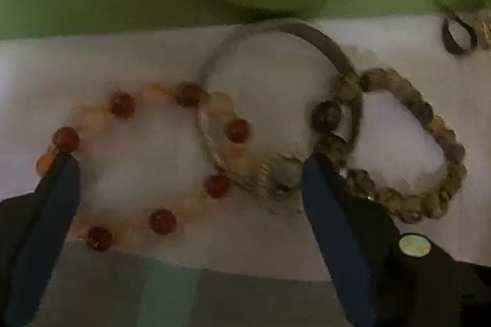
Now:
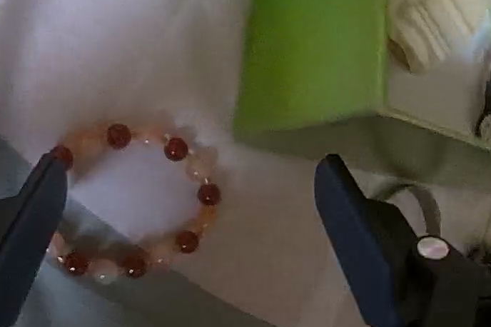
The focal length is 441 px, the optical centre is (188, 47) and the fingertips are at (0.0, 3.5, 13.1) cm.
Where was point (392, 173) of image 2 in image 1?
[239, 20]
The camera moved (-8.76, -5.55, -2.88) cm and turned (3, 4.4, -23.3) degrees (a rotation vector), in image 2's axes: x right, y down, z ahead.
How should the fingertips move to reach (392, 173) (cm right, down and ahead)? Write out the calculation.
In image 1: (239, 20)
Lens distortion: too large to triangulate
Depth ≈ 17.1 cm
Right of the camera ≈ 8.9 cm
Down from the camera ≈ 5.5 cm
Offset = (right, down, depth) − fingertips = (8.9, 5.5, 17.1) − (0.0, 3.5, 13.1) = (8.9, 2.0, 4.0) cm
Between the fingers? no
